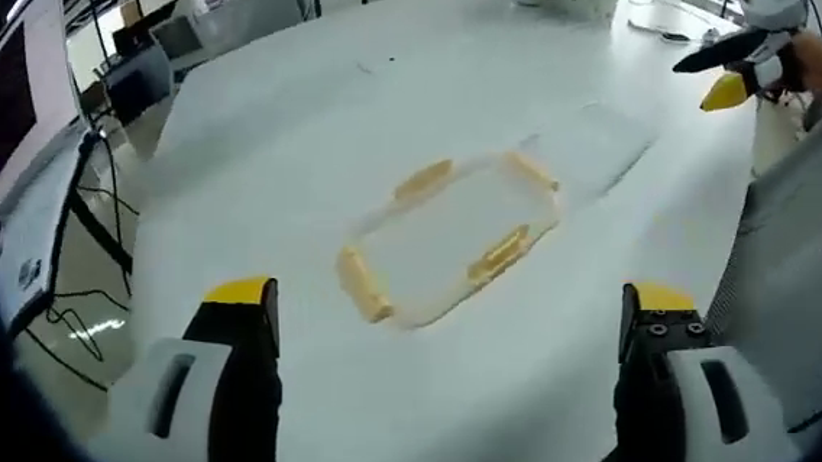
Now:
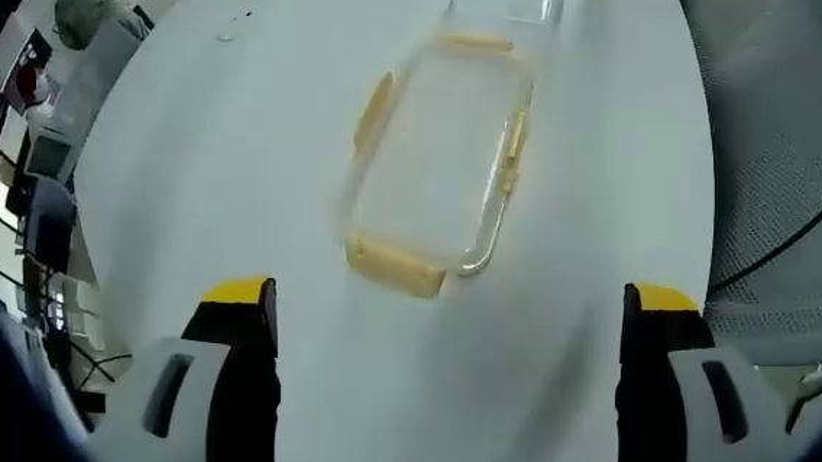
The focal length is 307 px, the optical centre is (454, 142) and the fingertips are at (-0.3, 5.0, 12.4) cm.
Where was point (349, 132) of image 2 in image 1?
[394, 183]
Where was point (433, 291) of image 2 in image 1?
[375, 317]
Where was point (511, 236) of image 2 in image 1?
[461, 315]
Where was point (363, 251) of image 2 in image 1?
[351, 262]
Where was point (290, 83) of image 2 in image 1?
[386, 129]
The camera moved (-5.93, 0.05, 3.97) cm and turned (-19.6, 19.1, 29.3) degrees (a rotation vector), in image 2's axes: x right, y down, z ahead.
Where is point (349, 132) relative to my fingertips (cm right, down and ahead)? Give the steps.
Match in image 1: (394, 183)
Lens distortion: too large to triangulate
Depth ≈ 23.5 cm
Right of the camera ≈ -8.4 cm
Down from the camera ≈ -0.8 cm
Offset = (right, down, depth) - fingertips = (-8.4, -0.8, 23.5) - (-0.3, 5.0, 12.4) = (-8.1, -5.8, 11.1) cm
Between the fingers? no
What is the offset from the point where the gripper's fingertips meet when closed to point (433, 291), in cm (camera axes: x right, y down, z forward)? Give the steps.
Match in image 1: (375, 317)
Lens distortion: large, but it has little effect on this depth
With the camera's turn undone = (375, 317) rotated by (19.6, -19.1, -29.3) degrees = (348, 249)
Parallax in x = 348 - 433 = -85 px
Pixels from centre = 348 - 454 = -106 px
Depth = (focal length * move right - pixels from centre * move ahead) / parallax = (307 * (-5.93) - (-106) * 3.97) / (-85) = (-1820.51 - (-420.82)) / (-85) = -1399.69 / (-85) = 16.5 cm
Right of the camera ≈ -1.2 cm
Down from the camera ≈ 8.8 cm
Offset = (right, down, depth) - fingertips = (-1.2, 8.8, 16.5) - (-0.3, 5.0, 12.4) = (-0.9, 3.8, 4.1) cm
Between the fingers? no
